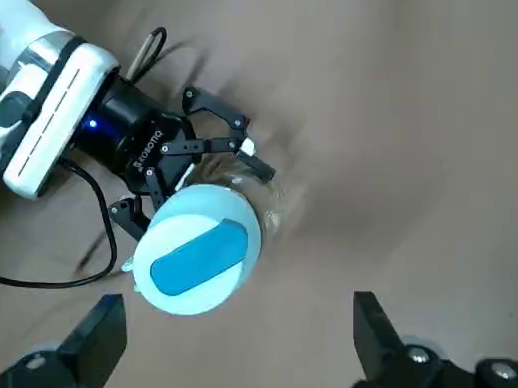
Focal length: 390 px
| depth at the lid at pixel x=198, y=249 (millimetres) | 198 |
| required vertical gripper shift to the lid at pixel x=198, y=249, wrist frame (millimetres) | up 4 |
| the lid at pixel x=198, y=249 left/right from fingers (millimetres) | left 25 |
